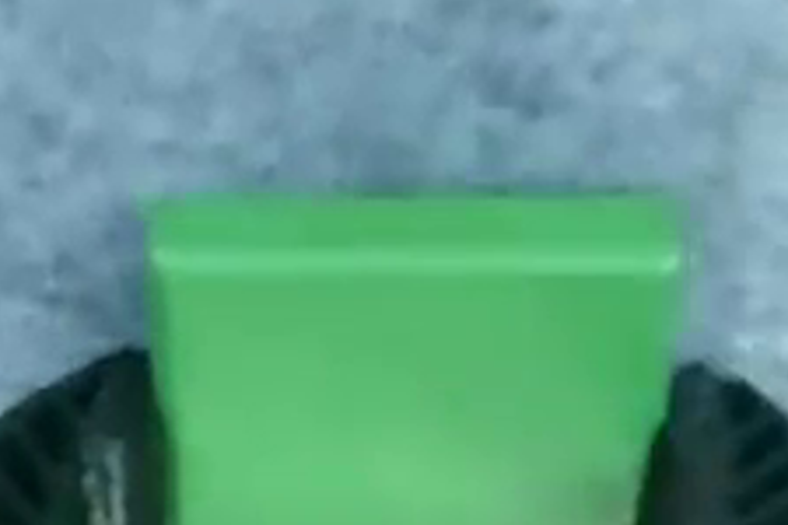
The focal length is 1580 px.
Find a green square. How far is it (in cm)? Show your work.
Position in the image: (408, 351)
Edge pixels: (162, 411), (663, 411)
Apparent size = 663 - 162 = 501 px
True size: about 3.4 cm
Distance = focal length * true size / apparent size = 1580 * 3.4 / 501 = 10.7 cm
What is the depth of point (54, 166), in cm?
10.9
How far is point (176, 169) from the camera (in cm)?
10.9
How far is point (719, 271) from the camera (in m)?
0.11
